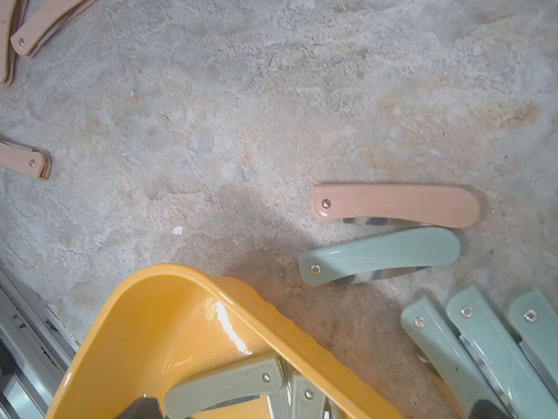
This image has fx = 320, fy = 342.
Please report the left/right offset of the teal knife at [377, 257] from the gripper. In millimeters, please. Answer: Right: 39 millimeters.
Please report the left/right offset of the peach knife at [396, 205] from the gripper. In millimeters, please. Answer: Right: 50 millimeters.
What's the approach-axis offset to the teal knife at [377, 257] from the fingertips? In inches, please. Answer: Roughly 4.2 inches.
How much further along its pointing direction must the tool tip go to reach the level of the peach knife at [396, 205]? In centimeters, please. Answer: Roughly 11.9 centimeters.
